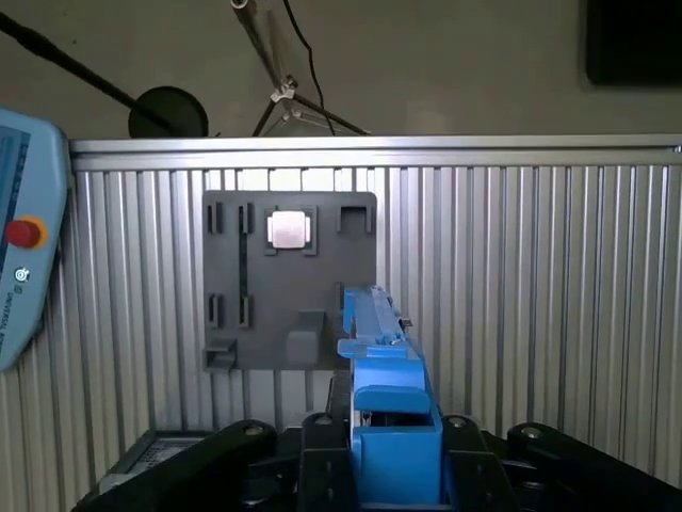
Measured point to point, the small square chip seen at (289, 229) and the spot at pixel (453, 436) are 402 mm apart.
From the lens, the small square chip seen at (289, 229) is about 490 mm away.
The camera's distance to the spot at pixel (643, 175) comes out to 515 mm.
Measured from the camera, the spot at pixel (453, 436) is 106 mm away.
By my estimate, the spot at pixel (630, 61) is 1255 mm from the camera.
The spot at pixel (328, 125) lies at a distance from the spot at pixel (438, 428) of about 1188 mm.
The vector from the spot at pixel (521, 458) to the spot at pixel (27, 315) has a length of 542 mm.
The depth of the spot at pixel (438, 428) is 105 mm.
